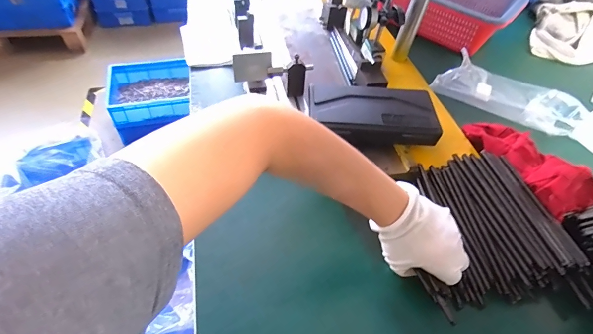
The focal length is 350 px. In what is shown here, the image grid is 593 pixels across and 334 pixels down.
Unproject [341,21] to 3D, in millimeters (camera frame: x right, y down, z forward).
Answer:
(97, -309, 738)

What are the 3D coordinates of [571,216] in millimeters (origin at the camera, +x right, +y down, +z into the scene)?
(363, 66, 458)

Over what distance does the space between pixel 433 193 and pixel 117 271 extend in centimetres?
45.0

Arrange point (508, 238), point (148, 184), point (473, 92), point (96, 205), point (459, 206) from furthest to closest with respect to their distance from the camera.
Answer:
1. point (473, 92)
2. point (459, 206)
3. point (508, 238)
4. point (148, 184)
5. point (96, 205)

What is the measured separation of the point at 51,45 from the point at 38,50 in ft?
0.192

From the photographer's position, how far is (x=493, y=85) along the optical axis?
69.1 centimetres

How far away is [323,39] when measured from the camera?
73.3 cm

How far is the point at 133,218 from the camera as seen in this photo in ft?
0.536

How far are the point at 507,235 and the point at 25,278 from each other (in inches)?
18.26

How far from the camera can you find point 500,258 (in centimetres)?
41.7

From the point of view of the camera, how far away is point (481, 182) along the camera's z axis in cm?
46.2

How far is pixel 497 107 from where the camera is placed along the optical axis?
66.7 cm

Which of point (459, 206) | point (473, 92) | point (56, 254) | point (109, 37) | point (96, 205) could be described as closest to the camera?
point (56, 254)

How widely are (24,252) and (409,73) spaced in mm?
695

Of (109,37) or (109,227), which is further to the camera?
(109,37)

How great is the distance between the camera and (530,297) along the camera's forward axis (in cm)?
40.9

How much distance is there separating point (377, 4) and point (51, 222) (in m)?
0.572

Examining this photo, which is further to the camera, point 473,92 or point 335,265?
point 473,92

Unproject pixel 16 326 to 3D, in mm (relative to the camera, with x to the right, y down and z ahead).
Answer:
(-98, 56, 121)

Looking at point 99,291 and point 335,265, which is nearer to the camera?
point 99,291

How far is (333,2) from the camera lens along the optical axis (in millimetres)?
726

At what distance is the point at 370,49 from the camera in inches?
26.29

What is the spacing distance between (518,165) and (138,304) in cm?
53.7
